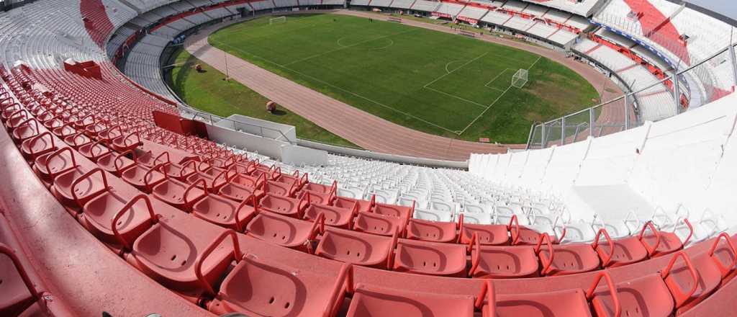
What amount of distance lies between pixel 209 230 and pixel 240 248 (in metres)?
0.47

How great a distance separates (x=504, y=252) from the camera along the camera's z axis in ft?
14.4

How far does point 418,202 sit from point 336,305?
18.6 ft

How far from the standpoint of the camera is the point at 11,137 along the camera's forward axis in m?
6.26

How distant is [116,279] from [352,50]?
4114 centimetres

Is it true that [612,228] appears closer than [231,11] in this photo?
Yes

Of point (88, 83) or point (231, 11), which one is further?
point (231, 11)

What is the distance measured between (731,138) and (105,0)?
56.0 meters

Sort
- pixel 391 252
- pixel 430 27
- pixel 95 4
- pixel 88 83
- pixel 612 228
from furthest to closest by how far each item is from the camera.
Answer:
1. pixel 430 27
2. pixel 95 4
3. pixel 88 83
4. pixel 612 228
5. pixel 391 252

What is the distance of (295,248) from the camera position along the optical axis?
4.18m

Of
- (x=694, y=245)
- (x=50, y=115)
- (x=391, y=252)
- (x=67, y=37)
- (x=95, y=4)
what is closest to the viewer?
(x=391, y=252)

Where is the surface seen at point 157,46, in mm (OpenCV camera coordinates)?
(-23877, -12694, 39469)

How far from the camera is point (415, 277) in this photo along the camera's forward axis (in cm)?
360

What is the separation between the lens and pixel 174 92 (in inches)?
1191

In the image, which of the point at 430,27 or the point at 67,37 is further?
the point at 430,27

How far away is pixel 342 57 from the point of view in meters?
39.5

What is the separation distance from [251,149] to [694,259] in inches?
537

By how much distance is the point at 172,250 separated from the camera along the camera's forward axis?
358 cm

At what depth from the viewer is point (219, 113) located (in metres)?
27.1

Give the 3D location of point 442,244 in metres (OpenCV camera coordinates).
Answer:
(0.93, 1.08, 4.35)

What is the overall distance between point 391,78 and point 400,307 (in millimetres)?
32658

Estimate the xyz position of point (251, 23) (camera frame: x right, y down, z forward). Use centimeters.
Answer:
(-1729, -1995, 5144)

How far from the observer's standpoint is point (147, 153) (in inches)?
306
